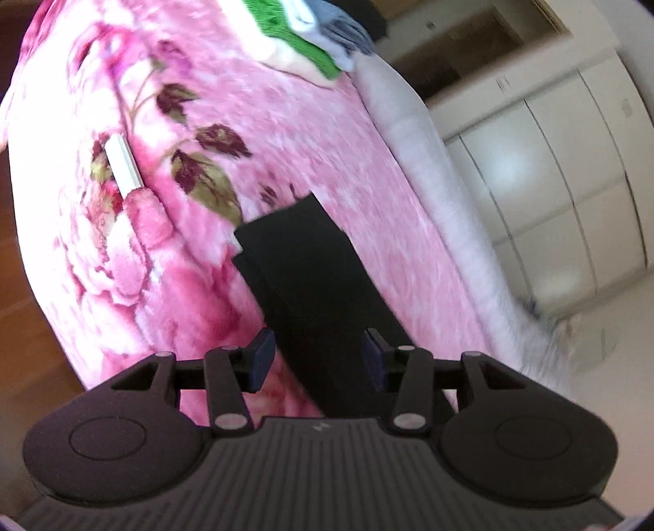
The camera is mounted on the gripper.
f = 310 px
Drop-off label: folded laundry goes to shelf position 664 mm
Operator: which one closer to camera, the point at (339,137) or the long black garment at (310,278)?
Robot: the long black garment at (310,278)
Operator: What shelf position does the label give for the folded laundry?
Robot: The label gives a shelf position of 664 mm.
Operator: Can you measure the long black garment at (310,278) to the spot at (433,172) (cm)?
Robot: 74.8 centimeters
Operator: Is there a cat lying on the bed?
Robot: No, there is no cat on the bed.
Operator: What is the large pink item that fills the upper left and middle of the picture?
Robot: A flowered bed cover
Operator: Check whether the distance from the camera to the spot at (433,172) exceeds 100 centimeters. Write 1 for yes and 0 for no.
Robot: 0
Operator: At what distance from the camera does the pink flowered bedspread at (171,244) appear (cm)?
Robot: 18.3 centimeters
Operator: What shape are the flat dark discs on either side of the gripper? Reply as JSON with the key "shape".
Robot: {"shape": "round"}
